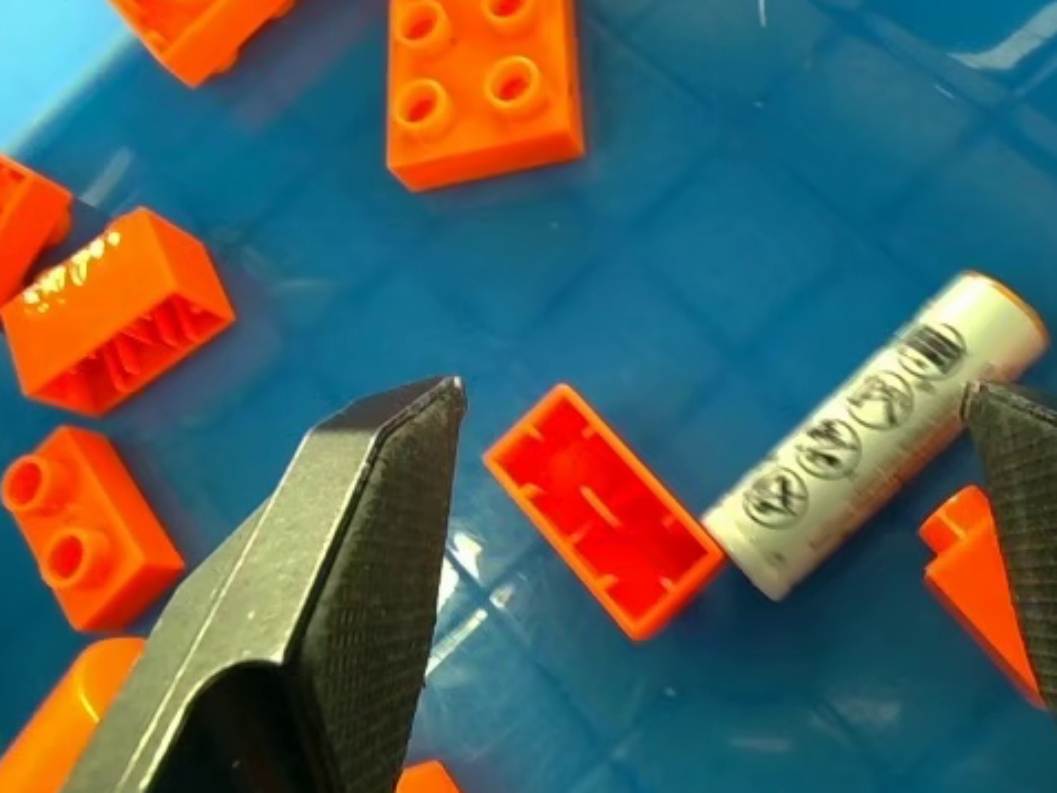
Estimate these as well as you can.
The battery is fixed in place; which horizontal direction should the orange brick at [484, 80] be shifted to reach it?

Right

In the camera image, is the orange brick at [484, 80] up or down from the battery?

Up

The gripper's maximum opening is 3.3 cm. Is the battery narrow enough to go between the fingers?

Yes

